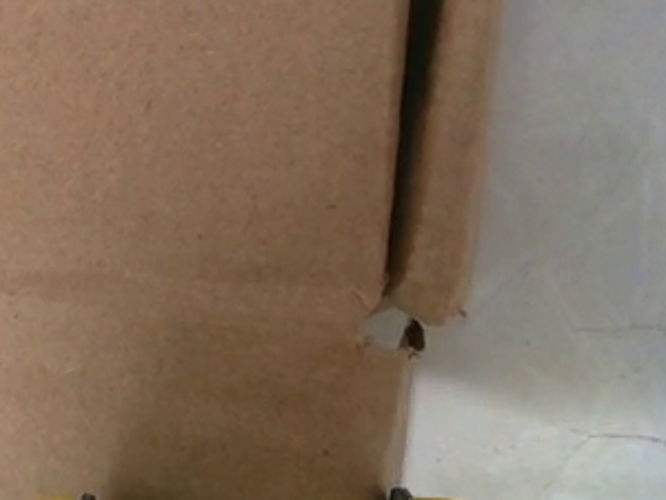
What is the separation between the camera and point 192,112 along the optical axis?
113 mm

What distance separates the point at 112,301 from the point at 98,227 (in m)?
0.01

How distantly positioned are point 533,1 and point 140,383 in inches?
3.23

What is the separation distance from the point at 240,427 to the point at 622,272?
0.209 ft

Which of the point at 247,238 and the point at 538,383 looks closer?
the point at 247,238

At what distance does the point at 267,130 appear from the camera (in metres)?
0.11

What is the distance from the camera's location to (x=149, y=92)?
0.11 metres

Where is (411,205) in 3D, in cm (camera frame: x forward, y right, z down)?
(11.7, 1.0, -0.6)

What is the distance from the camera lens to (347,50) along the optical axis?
0.11 meters

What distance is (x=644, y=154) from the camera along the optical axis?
0.13 m

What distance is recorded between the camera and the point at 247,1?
11.2 centimetres

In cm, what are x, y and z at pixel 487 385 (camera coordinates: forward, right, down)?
(14.0, 2.4, 2.1)

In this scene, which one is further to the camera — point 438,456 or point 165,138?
point 438,456

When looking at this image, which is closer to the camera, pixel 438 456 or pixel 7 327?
pixel 7 327

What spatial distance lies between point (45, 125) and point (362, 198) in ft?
0.15

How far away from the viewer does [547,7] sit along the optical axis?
13.6cm

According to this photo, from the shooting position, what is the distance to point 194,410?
4.28 inches

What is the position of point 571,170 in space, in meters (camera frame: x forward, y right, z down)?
(0.136, 0.036, -0.012)

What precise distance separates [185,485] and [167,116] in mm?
47

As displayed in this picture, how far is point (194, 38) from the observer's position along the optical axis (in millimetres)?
114
